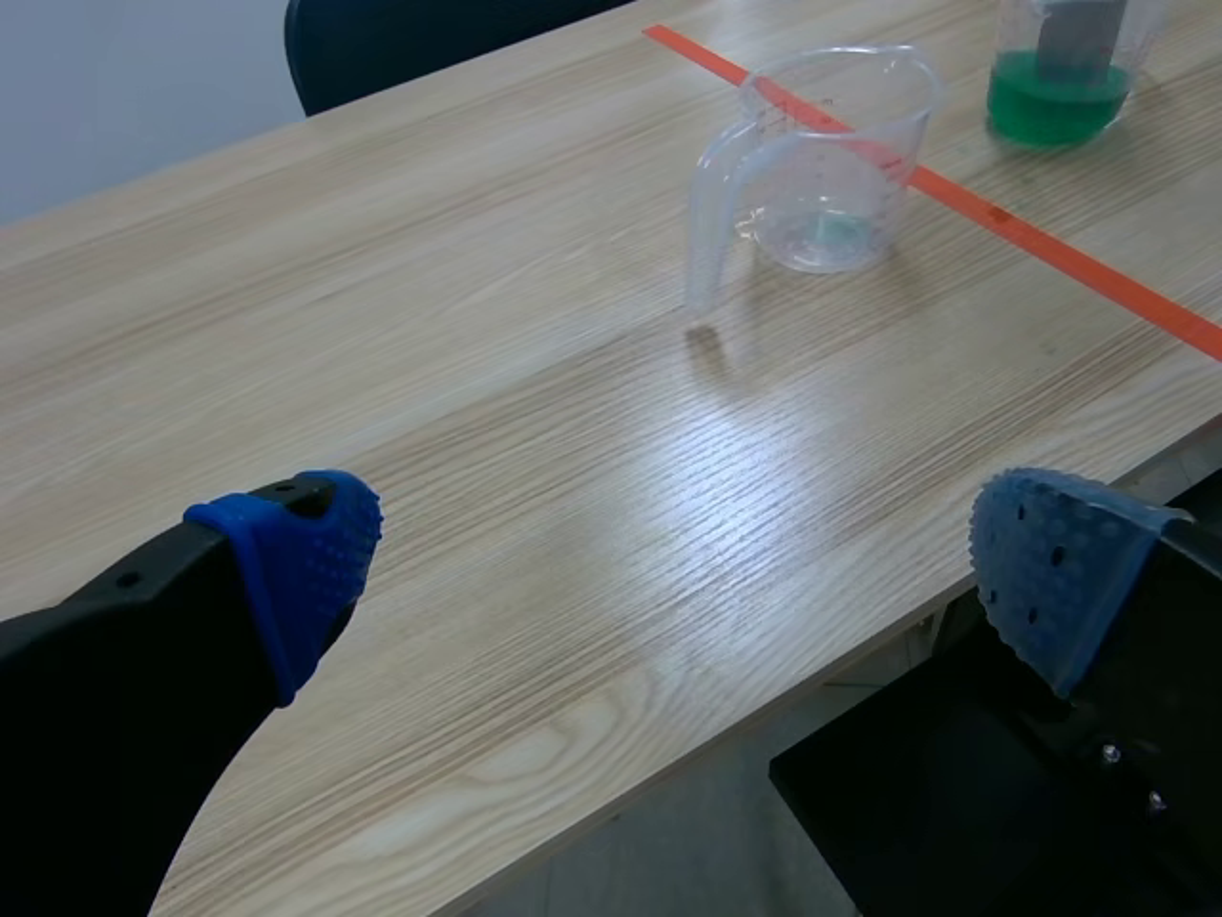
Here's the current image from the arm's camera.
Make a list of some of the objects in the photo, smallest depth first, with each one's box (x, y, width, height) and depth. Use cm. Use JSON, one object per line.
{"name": "clear plastic measuring cup", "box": [685, 46, 256, 267], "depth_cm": 34.8}
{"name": "orange tape strip", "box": [643, 25, 579, 336], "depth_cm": 35.6}
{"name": "beaker with green liquid", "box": [987, 0, 182, 147], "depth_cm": 42.0}
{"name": "dark chair", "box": [284, 0, 344, 117], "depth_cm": 61.8}

